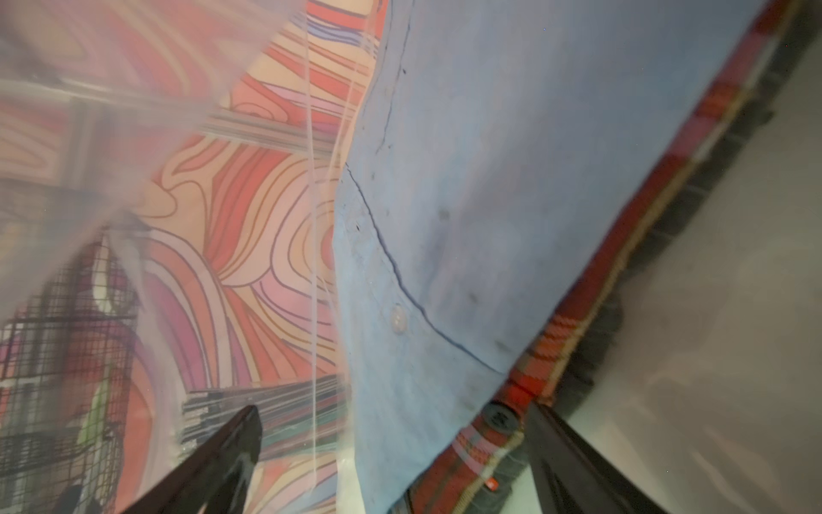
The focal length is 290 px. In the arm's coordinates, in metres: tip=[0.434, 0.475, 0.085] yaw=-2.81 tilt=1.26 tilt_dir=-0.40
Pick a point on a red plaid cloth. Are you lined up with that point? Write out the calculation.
Red plaid cloth: at (525, 382)
Going straight down, the gripper lands at: (468, 412)
Offset right in the picture ≈ 0.020 m
Offset up in the picture ≈ 0.011 m
Picture right, in the arm's axes = (cos(yaw), sin(yaw)) = (cos(-2.81), sin(-2.81)) = (-0.946, -0.326)
Picture up, in the arm's axes = (-sin(yaw), cos(yaw)) = (0.326, -0.946)
Move = offset right × picture right + offset up × picture up = 0.020 × (-0.946, -0.326) + 0.011 × (0.326, -0.946) = (-0.015, -0.017) m
Goal = tip + move = (0.434, 0.475) + (-0.015, -0.017) = (0.419, 0.458) m
Distance to move = √((-0.015)² + (-0.017)²) = 0.023 m
Lined up (within 0.02 m)? 0.023 ≥ 0.02, so no
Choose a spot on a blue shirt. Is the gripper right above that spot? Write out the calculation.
Blue shirt: at (512, 178)
Going straight down, the gripper lands at: (468, 412)
Offset right in the picture ≈ 0.036 m
Offset up in the picture ≈ 0.069 m
Picture right, in the arm's axes = (cos(yaw), sin(yaw)) = (cos(-2.81), sin(-2.81)) = (-0.946, -0.326)
Picture up, in the arm's axes = (-sin(yaw), cos(yaw)) = (0.326, -0.946)
Move = offset right × picture right + offset up × picture up = 0.036 × (-0.946, -0.326) + 0.069 × (0.326, -0.946) = (-0.012, -0.077) m
Goal = tip + move = (0.434, 0.475) + (-0.012, -0.077) = (0.422, 0.398) m
Distance to move = √((-0.012)² + (-0.077)²) = 0.078 m
Lined up (within 0.02 m)? 0.078 ≥ 0.02, so no
